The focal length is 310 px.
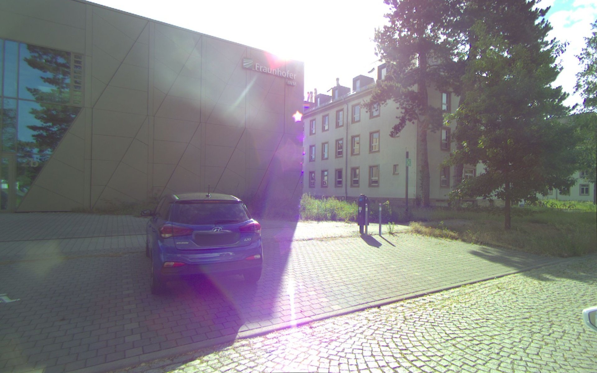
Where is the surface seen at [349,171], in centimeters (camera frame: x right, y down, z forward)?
(560, -186, 3490)

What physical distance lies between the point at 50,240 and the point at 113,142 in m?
8.89

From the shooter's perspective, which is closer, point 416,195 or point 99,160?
point 99,160

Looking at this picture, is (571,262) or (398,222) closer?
(571,262)

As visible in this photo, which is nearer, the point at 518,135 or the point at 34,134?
the point at 518,135

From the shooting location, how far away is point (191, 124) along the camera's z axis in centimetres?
1748

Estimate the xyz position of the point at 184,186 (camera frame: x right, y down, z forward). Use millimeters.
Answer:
(-6552, -118, 17297)

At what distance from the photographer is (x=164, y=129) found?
1678 cm

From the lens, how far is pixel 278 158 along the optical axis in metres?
20.3

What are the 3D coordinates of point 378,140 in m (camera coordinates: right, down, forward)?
(7.92, -4.73, 31.14)

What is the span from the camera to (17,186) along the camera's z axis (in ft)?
44.7

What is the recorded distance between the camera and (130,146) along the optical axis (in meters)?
15.9

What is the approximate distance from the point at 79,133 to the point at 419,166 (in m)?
21.8

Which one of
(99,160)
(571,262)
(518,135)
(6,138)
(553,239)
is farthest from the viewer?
(6,138)

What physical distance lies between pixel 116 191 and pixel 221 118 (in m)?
6.86

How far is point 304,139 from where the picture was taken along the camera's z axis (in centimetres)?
4342

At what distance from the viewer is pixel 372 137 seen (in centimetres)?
3354

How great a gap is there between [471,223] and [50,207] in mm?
18951

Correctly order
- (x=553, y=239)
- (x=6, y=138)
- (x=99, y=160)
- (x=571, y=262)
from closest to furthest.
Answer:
(x=571, y=262) < (x=553, y=239) < (x=99, y=160) < (x=6, y=138)

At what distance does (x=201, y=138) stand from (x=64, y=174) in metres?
6.68

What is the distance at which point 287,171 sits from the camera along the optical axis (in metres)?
20.8

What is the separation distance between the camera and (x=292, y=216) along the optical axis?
14713 millimetres

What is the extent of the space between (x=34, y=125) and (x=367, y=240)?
40059 millimetres
